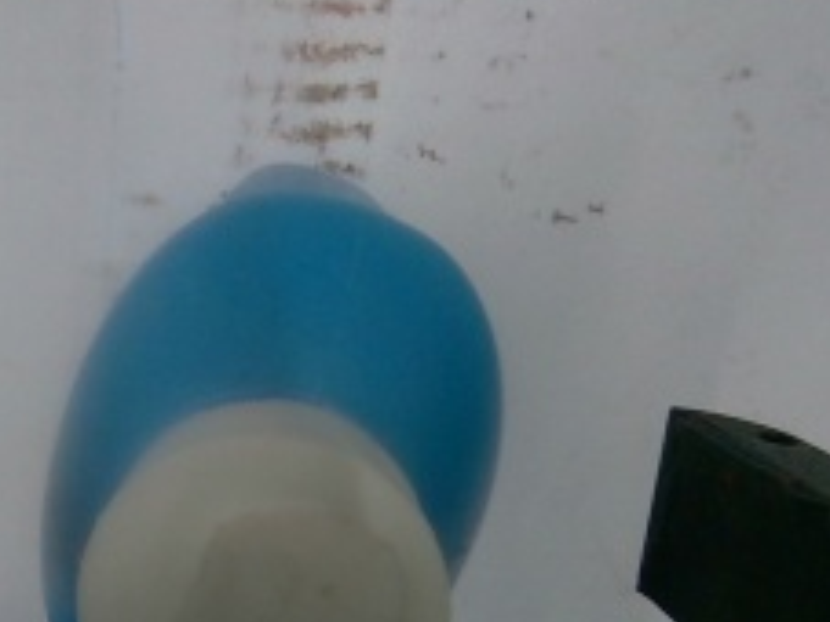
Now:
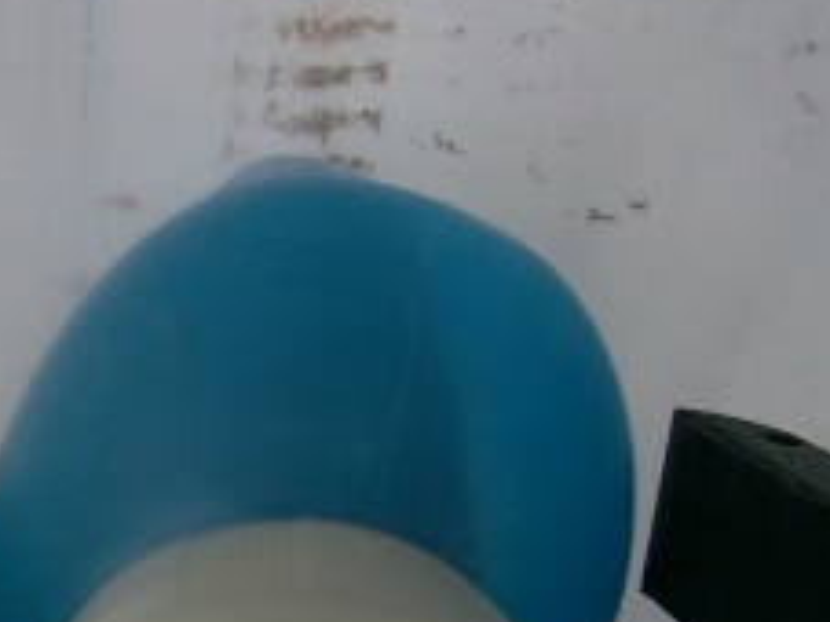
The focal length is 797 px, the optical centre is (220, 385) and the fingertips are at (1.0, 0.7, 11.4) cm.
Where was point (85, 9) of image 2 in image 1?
[115, 31]
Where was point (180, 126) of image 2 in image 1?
[197, 135]
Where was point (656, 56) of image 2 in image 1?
[612, 79]
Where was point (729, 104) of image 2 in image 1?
[675, 121]
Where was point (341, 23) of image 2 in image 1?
[338, 48]
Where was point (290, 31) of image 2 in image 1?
[294, 53]
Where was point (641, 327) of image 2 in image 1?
[599, 317]
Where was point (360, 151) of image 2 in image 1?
[353, 159]
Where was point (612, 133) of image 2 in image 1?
[573, 145]
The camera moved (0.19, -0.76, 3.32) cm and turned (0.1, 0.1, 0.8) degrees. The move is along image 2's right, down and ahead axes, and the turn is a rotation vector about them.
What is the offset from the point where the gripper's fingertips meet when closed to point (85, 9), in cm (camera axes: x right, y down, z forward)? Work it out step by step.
Match in image 1: (115, 31)
Lens distortion: small
Corrected for the turn = (115, 31) rotated by (-0.1, -0.1, -0.8) degrees = (109, 34)
Shift in y = 34 − 9 = 25 px
Pixels from centre = 34 − 385 = -351 px
Depth = (focal length × move down − pixels from centre × move ahead) ÷ shift = (797 × (-0.76) − (-351) × 3.32) ÷ 25 = (-605.72 − (-1165.32)) ÷ 25 = 559.6 ÷ 25 = 22.4 cm
Right of the camera ≈ -3.9 cm
Down from the camera ≈ -10.7 cm
Offset = (right, down, depth) − fingertips = (-3.9, -10.7, 22.4) − (1.0, 0.7, 11.4) = (-4.9, -11.4, 11.0) cm
Between the fingers? no
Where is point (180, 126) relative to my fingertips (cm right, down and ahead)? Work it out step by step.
Match in image 1: (197, 135)
Lens distortion: small, but the shift is too small to rely on once the turn is undone
Estimated depth ≈ 22.6 cm
Right of the camera = (x − centre x) × depth ÷ focal length = (180 − 220) × 22.6 ÷ 797 = -1.1 cm
Down from the camera = (y − centre y) × depth ÷ focal length = (126 − 385) × 22.6 ÷ 797 = -7.3 cm
Offset = (right, down, depth) − fingertips = (-1.1, -7.3, 22.6) − (1.0, 0.7, 11.4) = (-2.1, -8.0, 11.2) cm
Between the fingers? no
